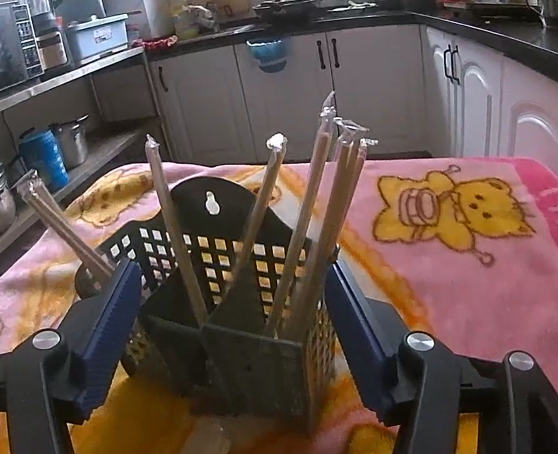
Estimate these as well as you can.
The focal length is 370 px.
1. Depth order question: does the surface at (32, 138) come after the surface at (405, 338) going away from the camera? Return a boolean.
True
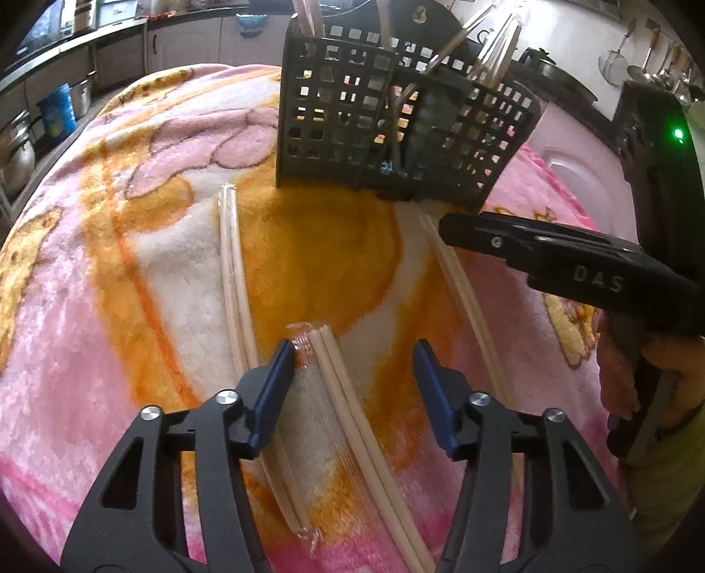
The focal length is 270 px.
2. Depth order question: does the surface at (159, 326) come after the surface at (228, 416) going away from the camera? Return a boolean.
True
